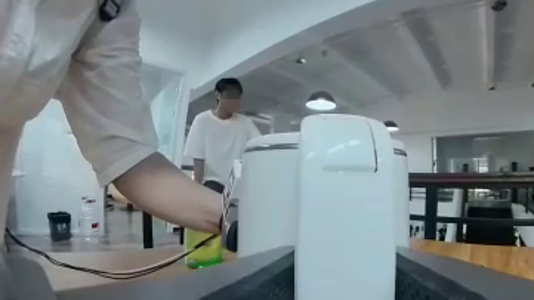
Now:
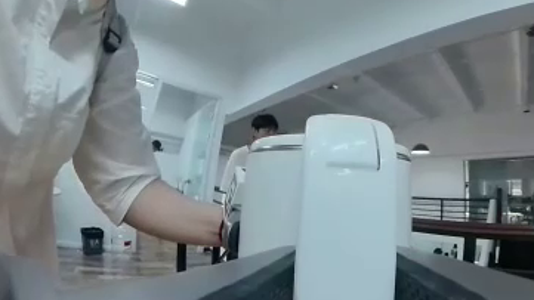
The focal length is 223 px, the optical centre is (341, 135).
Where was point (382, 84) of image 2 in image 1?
[351, 61]
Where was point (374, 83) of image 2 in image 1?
[343, 59]
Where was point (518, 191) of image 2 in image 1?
[484, 168]
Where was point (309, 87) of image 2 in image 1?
[275, 57]
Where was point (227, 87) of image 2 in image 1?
[193, 61]
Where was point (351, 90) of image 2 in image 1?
[319, 66]
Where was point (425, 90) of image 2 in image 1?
[394, 67]
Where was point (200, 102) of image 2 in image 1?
[166, 79]
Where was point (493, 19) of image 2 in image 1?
out of view
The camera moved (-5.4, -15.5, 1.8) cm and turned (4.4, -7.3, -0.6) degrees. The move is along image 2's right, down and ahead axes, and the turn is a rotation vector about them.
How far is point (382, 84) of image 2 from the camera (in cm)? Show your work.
Same point in image 1: (351, 61)
Lens distortion: small
Without the rotation = (351, 61) rotated by (-4.4, 7.3, 0.6) degrees = (380, 79)
Shift in y = 79 - 84 = -5 px, too small to triangulate
Depth ~ 500.3 cm
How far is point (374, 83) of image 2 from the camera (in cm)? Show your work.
Same point in image 1: (343, 59)
Lens distortion: small
Without the rotation = (343, 59) rotated by (-4.4, 7.3, 0.6) degrees = (372, 77)
Shift in y = 77 - 83 = -6 px, too small to triangulate
Depth ~ 492.2 cm
